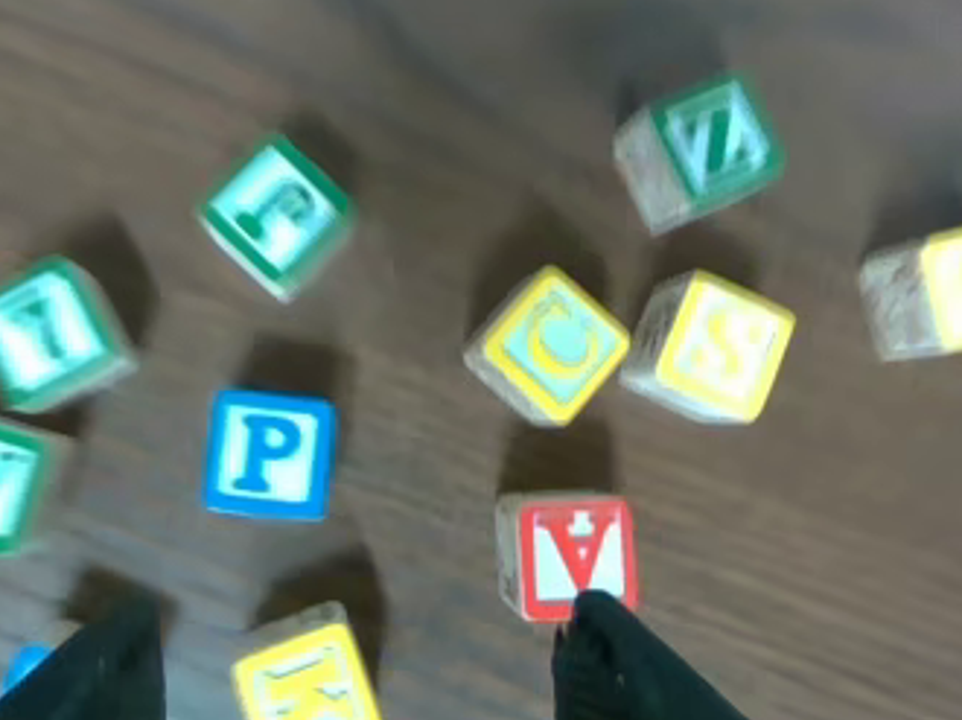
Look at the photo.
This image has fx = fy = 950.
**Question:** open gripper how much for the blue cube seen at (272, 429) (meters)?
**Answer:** About 0.031 meters across.

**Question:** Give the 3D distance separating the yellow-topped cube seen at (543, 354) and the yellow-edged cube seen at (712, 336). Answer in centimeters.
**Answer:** Straight line: 4.5 centimeters.

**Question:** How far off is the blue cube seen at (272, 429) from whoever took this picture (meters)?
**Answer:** About 0.239 meters.

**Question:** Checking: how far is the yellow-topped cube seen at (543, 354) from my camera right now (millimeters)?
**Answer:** Its depth is about 245 millimeters.

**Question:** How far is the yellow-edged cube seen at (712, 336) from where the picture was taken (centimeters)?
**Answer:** Its depth is about 24.8 centimeters.

